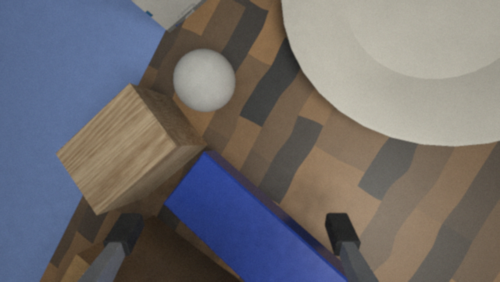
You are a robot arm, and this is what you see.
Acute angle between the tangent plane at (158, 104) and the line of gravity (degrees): 0
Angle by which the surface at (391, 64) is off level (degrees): 1
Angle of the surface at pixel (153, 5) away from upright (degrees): 0
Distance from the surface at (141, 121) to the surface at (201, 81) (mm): 40
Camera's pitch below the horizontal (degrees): 79
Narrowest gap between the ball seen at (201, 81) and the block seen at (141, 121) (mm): 10
